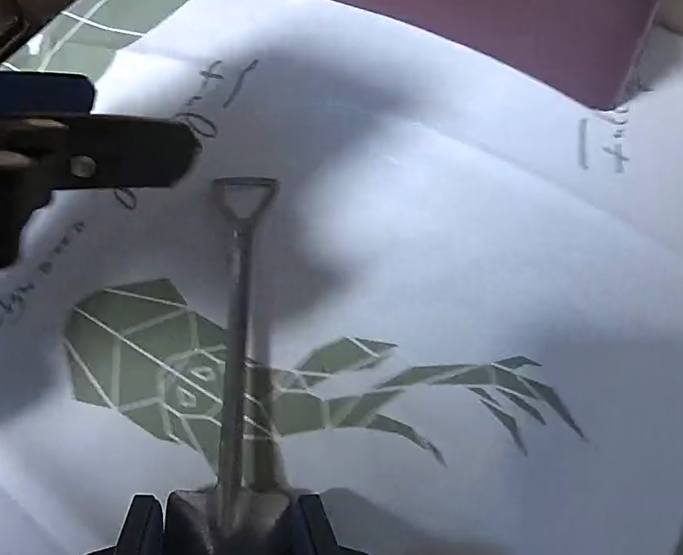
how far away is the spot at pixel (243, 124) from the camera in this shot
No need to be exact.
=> Approximately 20 cm.
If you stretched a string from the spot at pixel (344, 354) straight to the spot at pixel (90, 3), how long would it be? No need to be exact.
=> Approximately 27 cm.
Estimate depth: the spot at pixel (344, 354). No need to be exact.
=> Approximately 14 cm.
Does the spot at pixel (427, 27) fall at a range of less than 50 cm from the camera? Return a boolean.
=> True
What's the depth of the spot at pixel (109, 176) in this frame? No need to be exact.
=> Approximately 11 cm.
